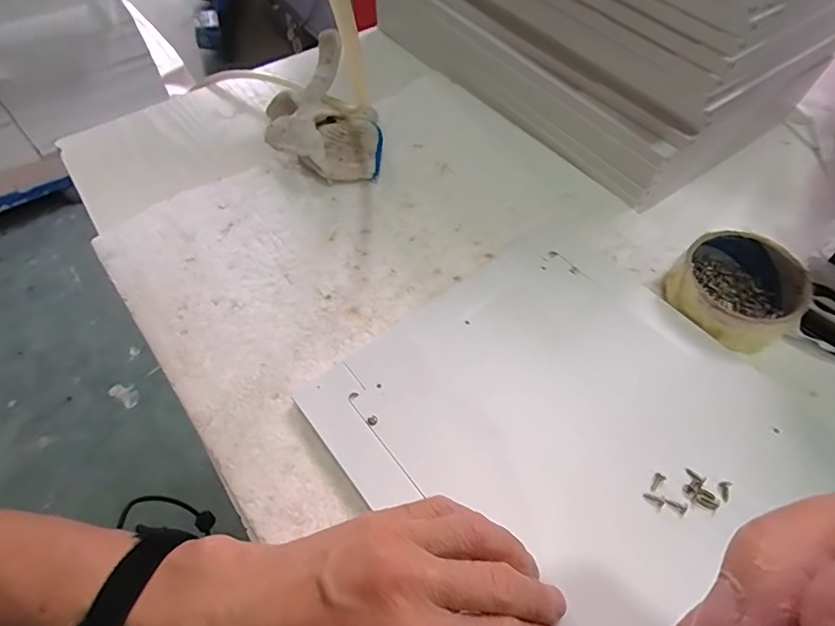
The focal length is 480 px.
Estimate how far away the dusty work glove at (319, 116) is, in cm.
45.7
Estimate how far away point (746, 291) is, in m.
0.34
